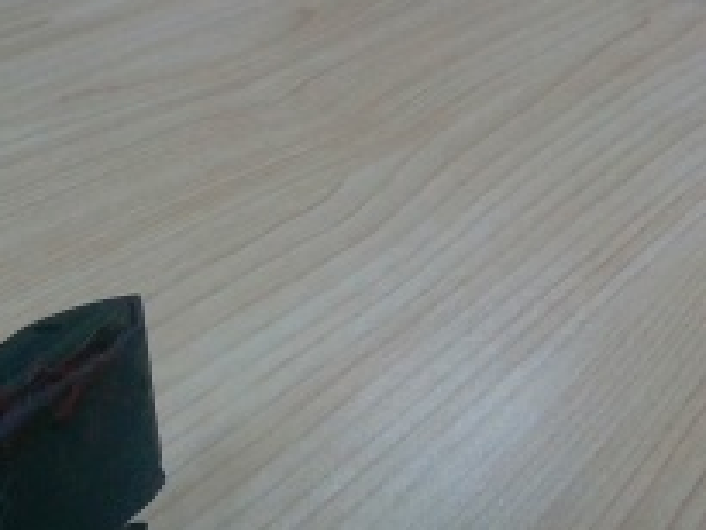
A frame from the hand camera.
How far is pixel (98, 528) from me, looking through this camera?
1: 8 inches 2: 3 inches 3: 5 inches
2: 3 inches
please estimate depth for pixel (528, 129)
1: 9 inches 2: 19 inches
1: 9 inches
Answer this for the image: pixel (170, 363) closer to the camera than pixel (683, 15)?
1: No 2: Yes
2: Yes
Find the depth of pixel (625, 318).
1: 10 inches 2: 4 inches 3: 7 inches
3: 7 inches
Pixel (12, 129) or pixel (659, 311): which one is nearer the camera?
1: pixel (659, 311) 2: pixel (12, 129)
1: pixel (659, 311)
